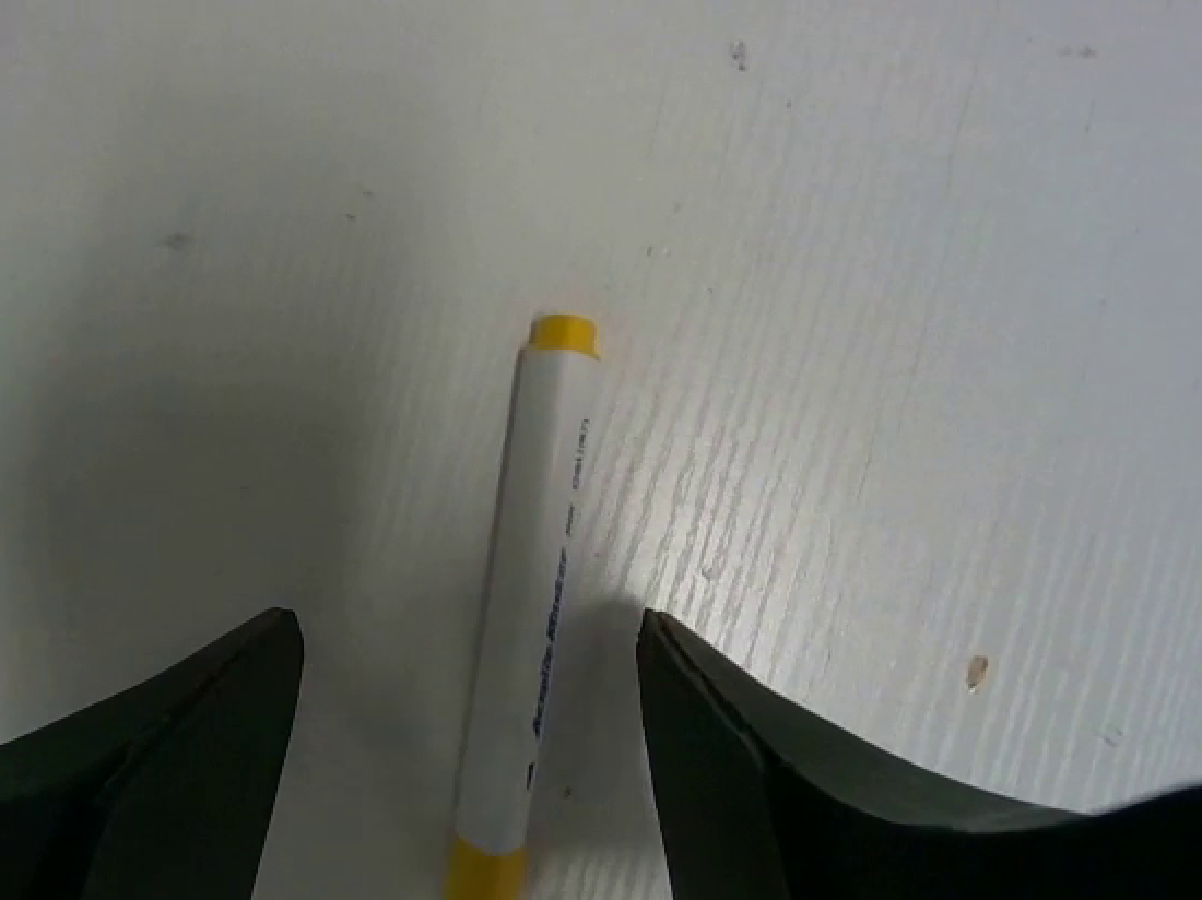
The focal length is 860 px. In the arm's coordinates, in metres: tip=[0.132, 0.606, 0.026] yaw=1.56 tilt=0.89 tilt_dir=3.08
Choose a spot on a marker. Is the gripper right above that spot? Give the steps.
Marker: pixel (558, 365)
Going straight down, the gripper lands at: (466, 629)
Offset right in the image ≈ 0.017 m
Offset up in the image ≈ 0.046 m
Image right, in the arm's axes = (cos(yaw), sin(yaw)) = (cos(1.56), sin(1.56)) = (0.011, 1.000)
Image up, in the arm's axes = (-sin(yaw), cos(yaw)) = (-1.000, 0.011)
Move = offset right * image right + offset up * image up = 0.017 * (0.011, 1.000) + 0.046 * (-1.000, 0.011) = (-0.046, 0.018) m
Goal = tip + move = (0.132, 0.606) + (-0.046, 0.018) = (0.086, 0.624) m
Distance to move = sqrt((-0.046)^2 + 0.018^2) = 0.049 m
Lined up (within 0.02 m)? 0.049 >= 0.02, so no
